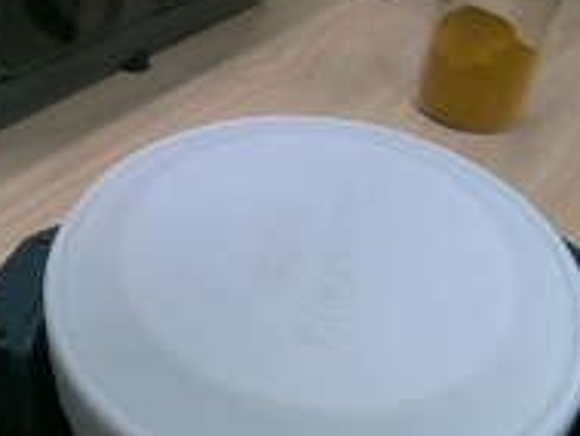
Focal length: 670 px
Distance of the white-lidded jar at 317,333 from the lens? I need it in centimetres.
7.0 centimetres
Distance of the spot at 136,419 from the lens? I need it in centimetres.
6.0 centimetres
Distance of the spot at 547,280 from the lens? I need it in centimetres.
8.0 centimetres
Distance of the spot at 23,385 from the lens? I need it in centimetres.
6.8 centimetres
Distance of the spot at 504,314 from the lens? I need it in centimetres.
7.5 centimetres
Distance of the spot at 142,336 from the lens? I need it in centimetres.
6.7 centimetres
